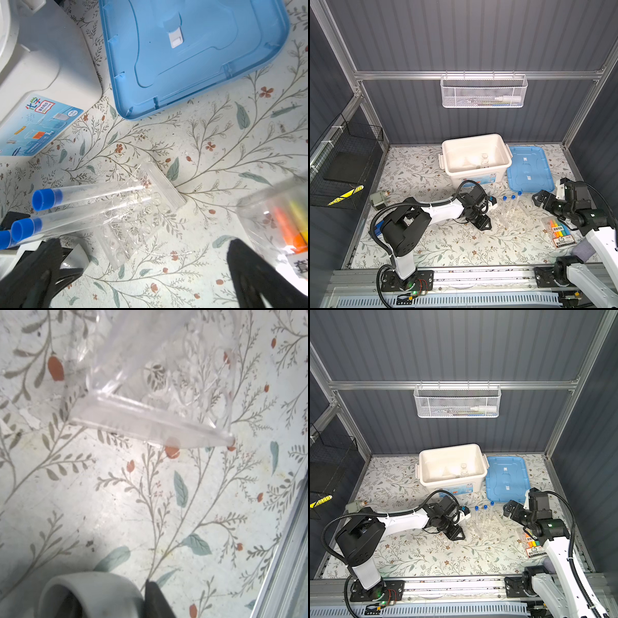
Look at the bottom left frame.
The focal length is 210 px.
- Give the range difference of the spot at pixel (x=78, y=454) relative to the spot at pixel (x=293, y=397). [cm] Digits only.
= -12.5
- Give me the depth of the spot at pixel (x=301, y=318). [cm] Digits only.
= 22.9
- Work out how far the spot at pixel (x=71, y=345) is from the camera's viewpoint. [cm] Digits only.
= 9.9
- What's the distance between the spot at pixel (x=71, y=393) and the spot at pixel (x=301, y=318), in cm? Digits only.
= 23.3
